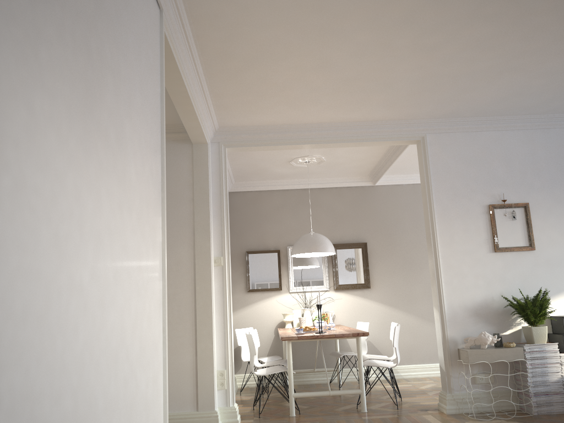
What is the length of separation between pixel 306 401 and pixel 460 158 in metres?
3.04

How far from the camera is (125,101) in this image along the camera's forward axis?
75.4 inches

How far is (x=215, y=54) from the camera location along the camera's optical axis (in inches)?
134

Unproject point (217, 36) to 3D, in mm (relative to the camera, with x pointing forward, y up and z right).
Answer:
(3175, 1187, -421)

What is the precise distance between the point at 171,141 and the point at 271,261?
8.64 feet

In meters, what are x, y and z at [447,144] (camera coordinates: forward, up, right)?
(4.90, 0.75, 1.66)

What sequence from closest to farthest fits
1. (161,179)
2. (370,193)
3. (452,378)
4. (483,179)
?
(161,179)
(452,378)
(483,179)
(370,193)

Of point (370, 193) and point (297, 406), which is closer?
point (297, 406)

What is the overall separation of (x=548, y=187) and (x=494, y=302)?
1284mm

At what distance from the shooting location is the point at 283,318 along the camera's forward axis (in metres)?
6.65

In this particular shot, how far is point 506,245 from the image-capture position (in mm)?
4729

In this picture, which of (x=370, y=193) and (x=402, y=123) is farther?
(x=370, y=193)

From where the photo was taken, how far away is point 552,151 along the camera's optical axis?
16.1ft

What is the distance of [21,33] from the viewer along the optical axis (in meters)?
1.10

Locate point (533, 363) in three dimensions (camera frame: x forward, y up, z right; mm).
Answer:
(4287, -1269, 2212)

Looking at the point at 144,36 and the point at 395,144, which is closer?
the point at 144,36

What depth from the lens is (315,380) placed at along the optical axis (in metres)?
6.47

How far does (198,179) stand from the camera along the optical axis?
4.63 metres

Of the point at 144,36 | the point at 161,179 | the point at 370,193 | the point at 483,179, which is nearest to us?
the point at 144,36

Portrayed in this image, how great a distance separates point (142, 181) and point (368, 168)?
4.76 m

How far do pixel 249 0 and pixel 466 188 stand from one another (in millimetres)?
2988

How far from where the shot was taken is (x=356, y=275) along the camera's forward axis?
6.77 metres

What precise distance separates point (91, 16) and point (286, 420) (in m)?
3.91
